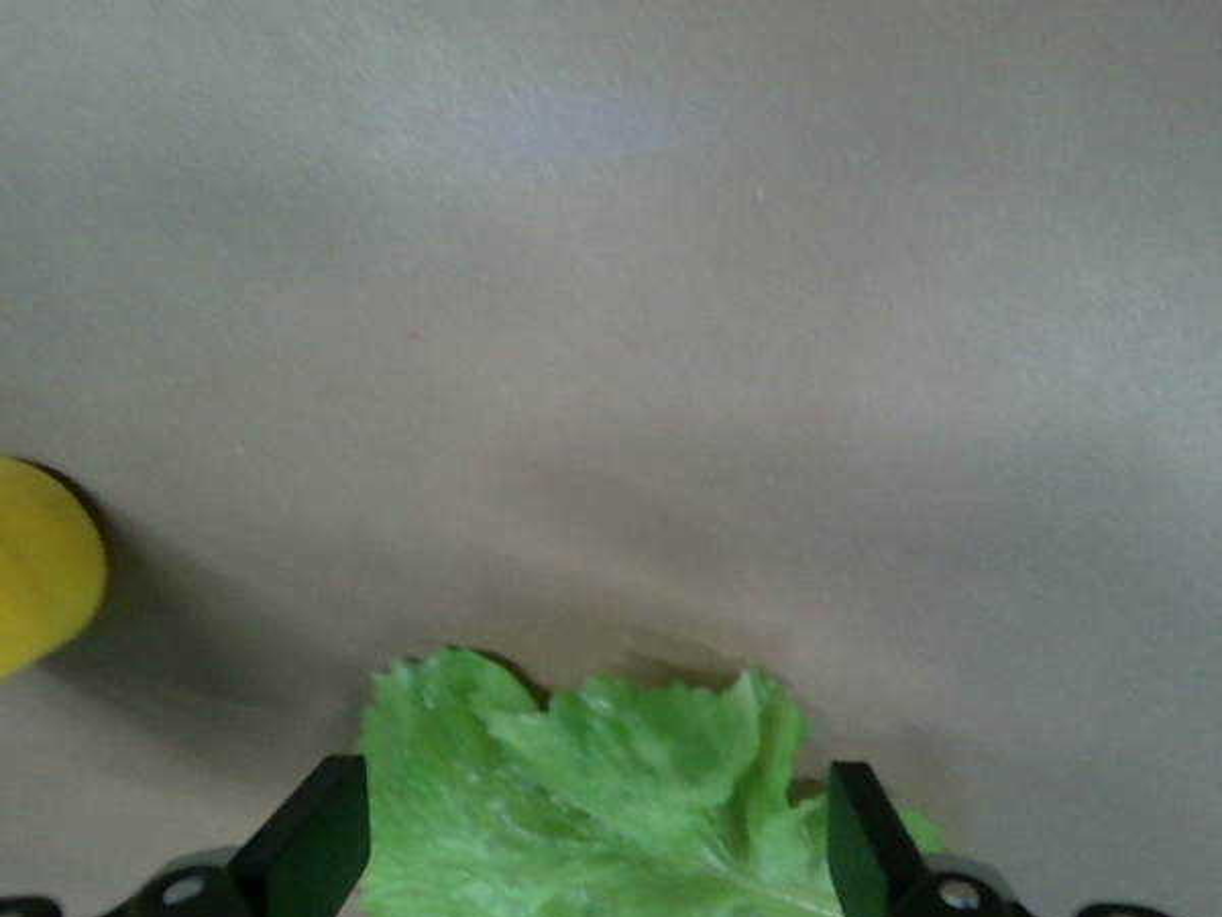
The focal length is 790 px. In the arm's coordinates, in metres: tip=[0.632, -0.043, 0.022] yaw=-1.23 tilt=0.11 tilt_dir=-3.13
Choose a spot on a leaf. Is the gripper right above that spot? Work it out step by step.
Leaf: pixel (612, 846)
Going straight down, the gripper lands at: (605, 779)
Offset right in the image ≈ 0.000 m
Offset up in the image ≈ -0.028 m
Image right, in the arm's axes = (cos(yaw), sin(yaw)) = (cos(-1.23), sin(-1.23)) = (0.334, -0.942)
Image up, in the arm's axes = (-sin(yaw), cos(yaw)) = (0.942, 0.334)
Move = offset right × image right + offset up × image up = 0.000 × (0.334, -0.942) + (-0.028) × (0.942, 0.334) = (-0.026, -0.009) m
Goal = tip + move = (0.632, -0.043) + (-0.026, -0.009) = (0.606, -0.052) m
Distance to move = √((-0.026)² + (-0.009)²) = 0.028 m
Lined up (within 0.02 m)? 0.028 ≥ 0.02, so no
